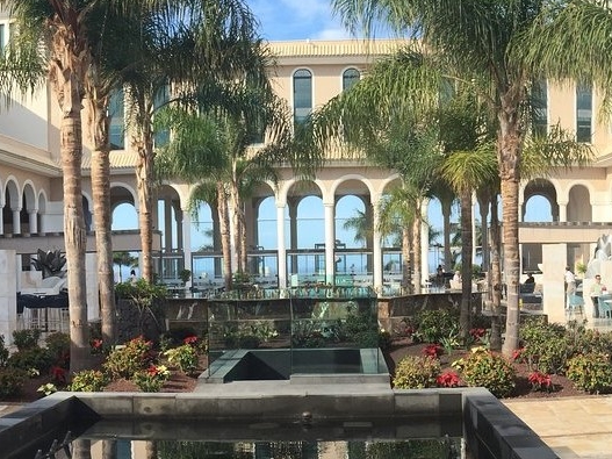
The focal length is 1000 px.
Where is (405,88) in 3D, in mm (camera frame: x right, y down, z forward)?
(1426, -2011, 14203)

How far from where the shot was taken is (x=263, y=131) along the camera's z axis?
67.4 ft

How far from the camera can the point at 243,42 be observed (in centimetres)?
1464

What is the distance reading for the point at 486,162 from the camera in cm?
1622

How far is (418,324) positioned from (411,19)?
675cm

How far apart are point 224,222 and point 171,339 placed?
1322 centimetres

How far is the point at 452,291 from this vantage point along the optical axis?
71.7 ft

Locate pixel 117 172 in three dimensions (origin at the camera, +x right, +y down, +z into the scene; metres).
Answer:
(-8.02, -2.43, 42.14)

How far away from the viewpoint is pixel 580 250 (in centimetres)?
4081

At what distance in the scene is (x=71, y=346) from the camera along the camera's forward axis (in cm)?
1310

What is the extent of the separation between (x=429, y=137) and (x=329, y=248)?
21.8m

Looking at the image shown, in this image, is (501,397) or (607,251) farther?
(607,251)

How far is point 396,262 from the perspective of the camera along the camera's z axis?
126 ft

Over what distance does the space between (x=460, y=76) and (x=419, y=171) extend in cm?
683

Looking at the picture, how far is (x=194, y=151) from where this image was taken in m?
25.7

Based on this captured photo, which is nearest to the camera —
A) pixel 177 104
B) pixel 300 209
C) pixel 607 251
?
pixel 177 104

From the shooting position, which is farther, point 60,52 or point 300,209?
point 300,209

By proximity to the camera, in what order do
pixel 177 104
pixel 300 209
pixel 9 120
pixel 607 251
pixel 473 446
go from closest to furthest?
pixel 473 446 < pixel 177 104 < pixel 607 251 < pixel 9 120 < pixel 300 209

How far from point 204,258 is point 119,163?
5474 millimetres

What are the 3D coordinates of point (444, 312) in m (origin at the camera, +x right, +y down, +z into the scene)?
(2.57, 1.53, 18.87)

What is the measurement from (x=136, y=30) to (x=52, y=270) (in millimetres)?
14423

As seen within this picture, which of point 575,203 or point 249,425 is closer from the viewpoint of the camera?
point 249,425

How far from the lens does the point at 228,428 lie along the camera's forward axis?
1078 cm
